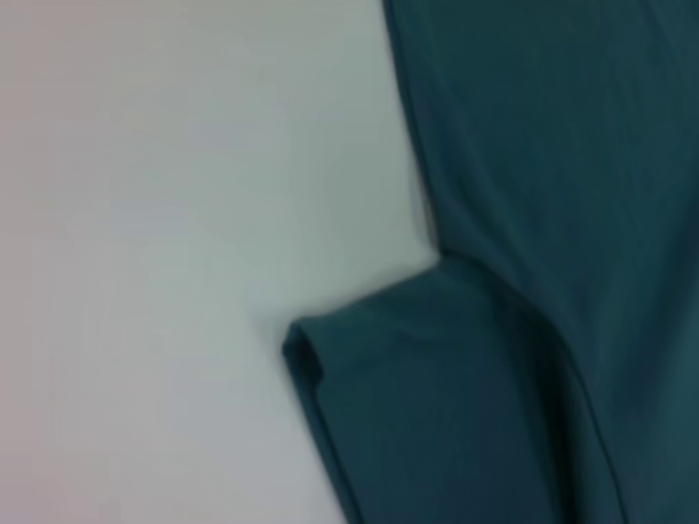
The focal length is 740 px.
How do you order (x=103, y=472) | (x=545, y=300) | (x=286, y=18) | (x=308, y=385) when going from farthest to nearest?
(x=286, y=18), (x=545, y=300), (x=308, y=385), (x=103, y=472)

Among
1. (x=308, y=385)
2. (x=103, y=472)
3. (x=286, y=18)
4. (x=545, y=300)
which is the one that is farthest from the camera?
(x=286, y=18)

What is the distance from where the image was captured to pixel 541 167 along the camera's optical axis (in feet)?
0.984

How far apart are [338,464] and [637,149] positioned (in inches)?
8.34

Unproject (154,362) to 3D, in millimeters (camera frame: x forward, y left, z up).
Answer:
(199, 52, -27)

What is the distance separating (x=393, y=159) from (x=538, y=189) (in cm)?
5.9

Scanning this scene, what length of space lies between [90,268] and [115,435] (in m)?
0.048

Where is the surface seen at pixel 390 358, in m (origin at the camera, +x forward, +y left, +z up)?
(0.230, -0.013, -0.030)

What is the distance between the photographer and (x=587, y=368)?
0.239m

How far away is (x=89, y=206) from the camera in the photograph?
0.708ft

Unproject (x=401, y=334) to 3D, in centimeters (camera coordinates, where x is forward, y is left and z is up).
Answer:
(23.5, -1.7, -2.3)

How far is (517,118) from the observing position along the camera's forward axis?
12.32 inches

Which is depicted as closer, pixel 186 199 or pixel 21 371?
pixel 21 371

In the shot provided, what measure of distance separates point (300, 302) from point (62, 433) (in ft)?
0.254

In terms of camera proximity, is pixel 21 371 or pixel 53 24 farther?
pixel 53 24

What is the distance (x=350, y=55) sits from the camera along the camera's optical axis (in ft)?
0.977

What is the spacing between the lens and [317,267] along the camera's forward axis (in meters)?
0.237

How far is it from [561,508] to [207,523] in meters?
0.108

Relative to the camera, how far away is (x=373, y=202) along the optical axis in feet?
0.857

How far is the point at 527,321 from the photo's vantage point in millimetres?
257

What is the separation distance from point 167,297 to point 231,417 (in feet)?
0.127

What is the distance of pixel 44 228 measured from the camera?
0.207 metres
